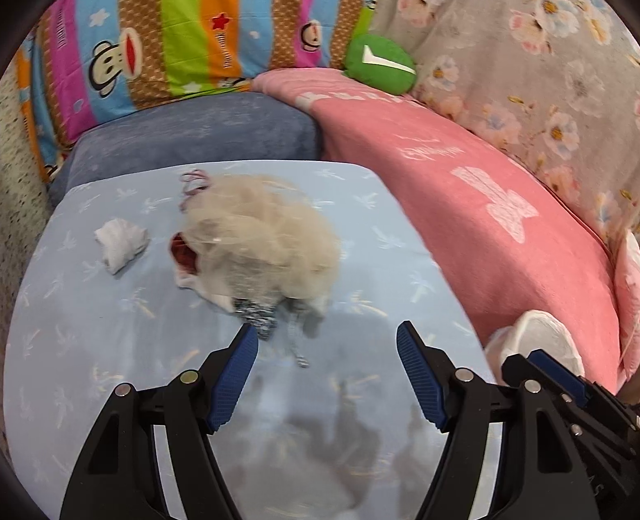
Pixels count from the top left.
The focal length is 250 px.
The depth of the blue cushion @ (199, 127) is 21 in.
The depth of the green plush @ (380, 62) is 34 in.
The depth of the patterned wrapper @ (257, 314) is 9 in.
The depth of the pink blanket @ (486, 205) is 16 in.
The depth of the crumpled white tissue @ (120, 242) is 9 in.
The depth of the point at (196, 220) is 8 in.
